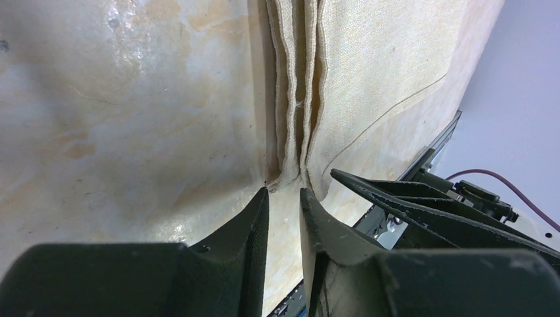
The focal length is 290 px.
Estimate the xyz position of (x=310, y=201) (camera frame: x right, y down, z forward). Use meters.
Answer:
(0.011, 0.019, 0.123)

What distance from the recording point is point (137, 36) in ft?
0.260

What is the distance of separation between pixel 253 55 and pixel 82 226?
0.086m

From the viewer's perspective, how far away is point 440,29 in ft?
0.897

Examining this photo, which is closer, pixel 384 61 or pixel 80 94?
pixel 80 94

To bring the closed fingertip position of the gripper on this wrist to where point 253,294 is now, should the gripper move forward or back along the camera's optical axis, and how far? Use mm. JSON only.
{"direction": "back", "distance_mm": 51}

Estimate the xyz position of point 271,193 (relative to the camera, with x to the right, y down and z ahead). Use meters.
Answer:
(-0.008, 0.021, 0.172)

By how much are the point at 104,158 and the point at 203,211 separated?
0.054m

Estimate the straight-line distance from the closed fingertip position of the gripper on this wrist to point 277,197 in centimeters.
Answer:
3.1

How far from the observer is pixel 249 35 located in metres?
0.109

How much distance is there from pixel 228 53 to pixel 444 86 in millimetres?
419

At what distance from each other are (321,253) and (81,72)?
78 millimetres

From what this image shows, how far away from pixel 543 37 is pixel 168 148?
2.438 ft

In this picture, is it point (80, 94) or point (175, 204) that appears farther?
point (175, 204)

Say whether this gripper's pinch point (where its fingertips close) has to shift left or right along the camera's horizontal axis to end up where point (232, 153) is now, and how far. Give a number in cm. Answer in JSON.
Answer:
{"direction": "left", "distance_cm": 2.4}

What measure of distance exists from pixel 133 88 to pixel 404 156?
0.396 m

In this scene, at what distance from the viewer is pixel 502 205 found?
40.8cm

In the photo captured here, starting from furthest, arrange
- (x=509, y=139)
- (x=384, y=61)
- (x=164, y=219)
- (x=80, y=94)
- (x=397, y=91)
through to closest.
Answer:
(x=509, y=139), (x=397, y=91), (x=384, y=61), (x=164, y=219), (x=80, y=94)

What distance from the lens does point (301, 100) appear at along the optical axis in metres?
0.148

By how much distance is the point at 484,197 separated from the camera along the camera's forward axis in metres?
0.426

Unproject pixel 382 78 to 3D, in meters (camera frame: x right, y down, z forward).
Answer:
(0.076, -0.062, 0.221)

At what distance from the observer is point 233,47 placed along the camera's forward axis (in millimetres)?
106

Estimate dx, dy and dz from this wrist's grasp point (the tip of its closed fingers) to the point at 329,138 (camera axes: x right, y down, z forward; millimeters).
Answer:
(30, -33, 46)

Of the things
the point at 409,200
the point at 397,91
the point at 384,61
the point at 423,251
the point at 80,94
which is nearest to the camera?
the point at 423,251

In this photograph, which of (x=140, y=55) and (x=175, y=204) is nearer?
(x=140, y=55)

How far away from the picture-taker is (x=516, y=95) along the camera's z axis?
2.019ft

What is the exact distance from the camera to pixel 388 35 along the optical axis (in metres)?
0.196
